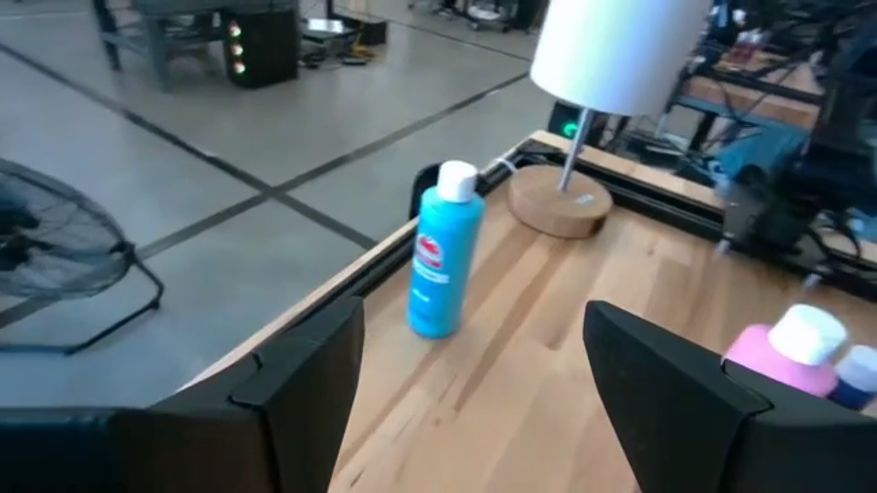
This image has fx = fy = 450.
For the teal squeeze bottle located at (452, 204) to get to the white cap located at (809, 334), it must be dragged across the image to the right.
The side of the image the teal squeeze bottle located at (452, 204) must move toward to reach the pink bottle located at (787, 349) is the right.
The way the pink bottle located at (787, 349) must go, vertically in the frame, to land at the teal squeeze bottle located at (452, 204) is up.
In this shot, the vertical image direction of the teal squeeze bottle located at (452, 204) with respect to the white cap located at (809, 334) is up.
